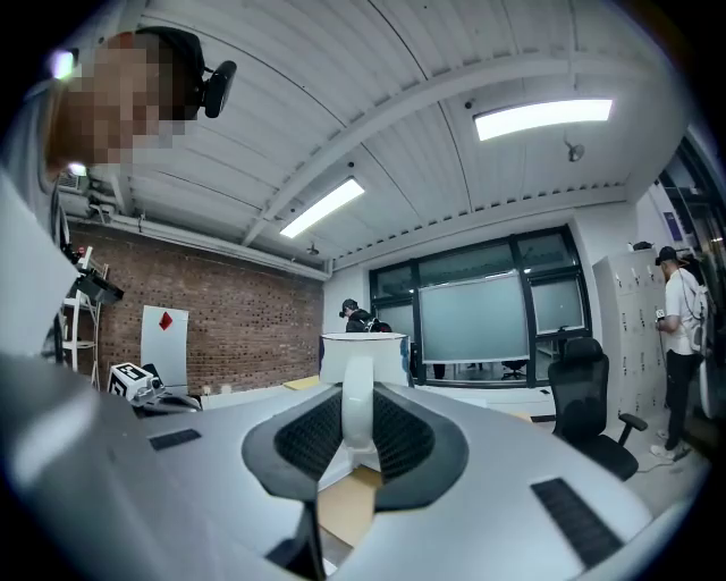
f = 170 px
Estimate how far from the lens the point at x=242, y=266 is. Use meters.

2.54 metres

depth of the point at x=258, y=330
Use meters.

2.61 metres

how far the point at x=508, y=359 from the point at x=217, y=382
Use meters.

4.27 metres

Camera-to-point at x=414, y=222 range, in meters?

2.46 metres

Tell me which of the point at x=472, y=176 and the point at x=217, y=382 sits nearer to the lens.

The point at x=472, y=176

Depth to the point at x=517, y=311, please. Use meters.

1.95 metres

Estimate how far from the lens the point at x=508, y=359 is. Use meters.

1.92 metres

